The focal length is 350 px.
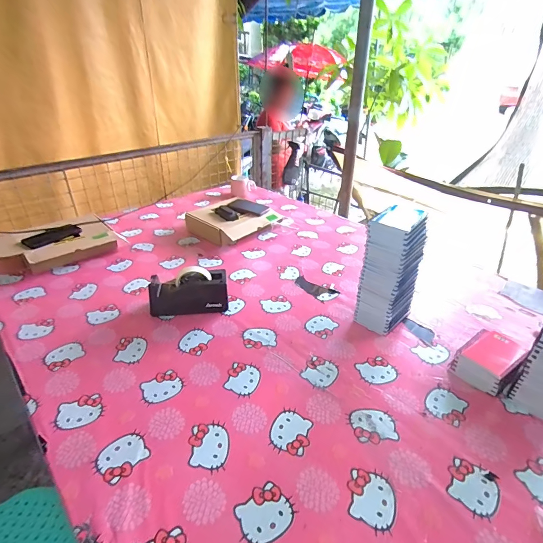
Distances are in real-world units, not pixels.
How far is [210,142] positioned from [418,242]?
4.428 feet

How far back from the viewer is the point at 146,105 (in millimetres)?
1837

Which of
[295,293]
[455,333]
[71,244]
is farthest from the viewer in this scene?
[71,244]

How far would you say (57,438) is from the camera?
24.61 inches

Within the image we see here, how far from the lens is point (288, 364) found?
2.576 feet

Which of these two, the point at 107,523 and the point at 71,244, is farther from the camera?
the point at 71,244

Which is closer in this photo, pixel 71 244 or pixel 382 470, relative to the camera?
pixel 382 470

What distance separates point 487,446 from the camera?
0.624 metres

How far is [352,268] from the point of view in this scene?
3.750ft

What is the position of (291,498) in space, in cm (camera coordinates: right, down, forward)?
(3.0, 35.1, 54.4)

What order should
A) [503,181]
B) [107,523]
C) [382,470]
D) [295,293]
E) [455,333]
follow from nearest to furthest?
[107,523] < [382,470] < [455,333] < [295,293] < [503,181]

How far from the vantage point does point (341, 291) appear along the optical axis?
1030 mm

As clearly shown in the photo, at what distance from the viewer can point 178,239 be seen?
51.77 inches

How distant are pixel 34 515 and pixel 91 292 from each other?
53.0cm

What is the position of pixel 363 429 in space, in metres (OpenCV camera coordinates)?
(0.169, 0.291, 0.647)

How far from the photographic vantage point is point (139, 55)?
1703mm

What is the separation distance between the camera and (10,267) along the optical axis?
3.775 ft

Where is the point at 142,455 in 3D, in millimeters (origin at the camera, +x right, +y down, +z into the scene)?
(-220, 314, 601)

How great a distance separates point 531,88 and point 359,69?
2.432 feet

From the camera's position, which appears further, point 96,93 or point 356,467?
point 96,93

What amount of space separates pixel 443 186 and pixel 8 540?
2026 millimetres

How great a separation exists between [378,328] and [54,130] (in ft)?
5.275

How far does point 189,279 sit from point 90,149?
4.030 feet
